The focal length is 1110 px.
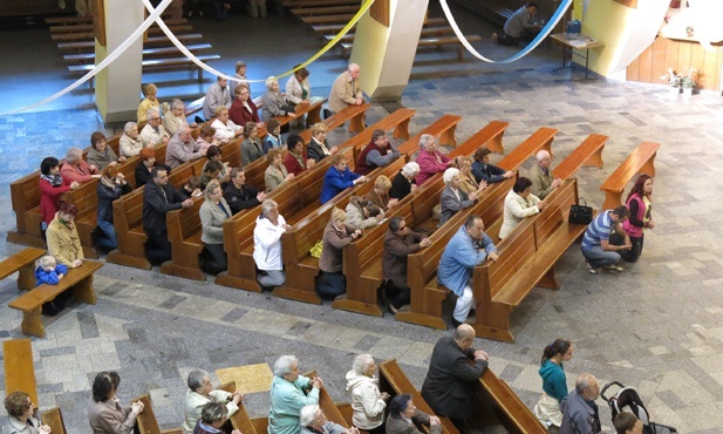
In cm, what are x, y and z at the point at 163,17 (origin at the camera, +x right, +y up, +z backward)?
(-358, 361, -2005)

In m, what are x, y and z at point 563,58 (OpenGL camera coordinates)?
(3.36, 2.65, -18.50)

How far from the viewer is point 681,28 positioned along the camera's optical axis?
1655cm

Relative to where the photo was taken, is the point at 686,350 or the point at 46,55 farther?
the point at 46,55

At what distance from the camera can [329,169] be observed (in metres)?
11.8

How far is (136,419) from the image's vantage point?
796cm

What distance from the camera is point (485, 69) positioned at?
1820 centimetres

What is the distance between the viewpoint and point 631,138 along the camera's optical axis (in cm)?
1501

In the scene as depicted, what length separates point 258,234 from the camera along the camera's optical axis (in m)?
10.8

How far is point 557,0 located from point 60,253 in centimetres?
1164

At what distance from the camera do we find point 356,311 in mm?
10719

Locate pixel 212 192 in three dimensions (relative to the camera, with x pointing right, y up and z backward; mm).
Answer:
(-1479, 239, -11023)

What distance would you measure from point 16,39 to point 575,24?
998 centimetres

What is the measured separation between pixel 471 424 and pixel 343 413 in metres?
1.11

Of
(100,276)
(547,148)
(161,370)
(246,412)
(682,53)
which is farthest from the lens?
(682,53)

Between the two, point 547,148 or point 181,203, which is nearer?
point 181,203

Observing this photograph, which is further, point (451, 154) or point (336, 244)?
point (451, 154)

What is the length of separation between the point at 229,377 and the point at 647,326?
3878 millimetres

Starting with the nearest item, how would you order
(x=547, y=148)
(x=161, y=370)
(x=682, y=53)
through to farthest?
1. (x=161, y=370)
2. (x=547, y=148)
3. (x=682, y=53)

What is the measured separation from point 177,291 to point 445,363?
3717 mm

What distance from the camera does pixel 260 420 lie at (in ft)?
27.6

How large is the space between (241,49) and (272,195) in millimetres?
8500

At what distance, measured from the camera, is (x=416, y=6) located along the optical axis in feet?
51.8
